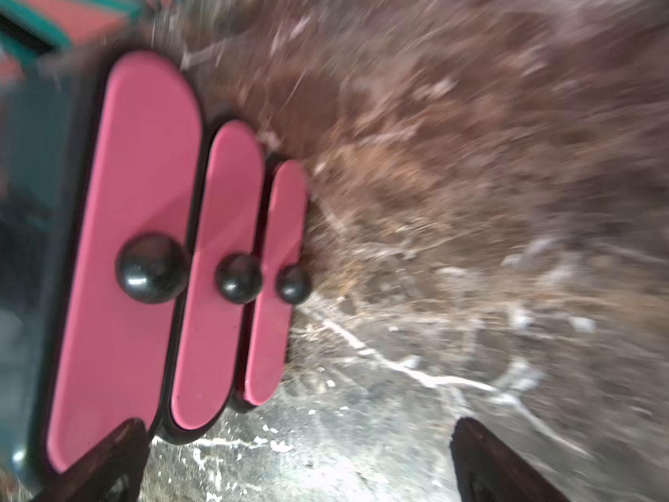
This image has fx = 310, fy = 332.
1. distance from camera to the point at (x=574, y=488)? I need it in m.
roughly 0.19 m
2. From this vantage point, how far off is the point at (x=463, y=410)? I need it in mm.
roughly 216 mm
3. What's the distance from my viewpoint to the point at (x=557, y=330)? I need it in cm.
roughly 21 cm
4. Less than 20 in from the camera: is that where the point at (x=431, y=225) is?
yes
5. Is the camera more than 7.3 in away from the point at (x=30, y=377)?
no
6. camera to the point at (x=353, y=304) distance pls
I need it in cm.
roughly 25 cm
